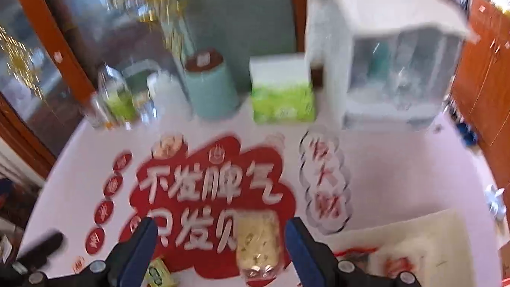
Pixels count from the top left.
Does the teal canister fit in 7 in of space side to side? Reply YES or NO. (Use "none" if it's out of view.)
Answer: YES
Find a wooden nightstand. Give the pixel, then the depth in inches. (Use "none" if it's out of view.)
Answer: none
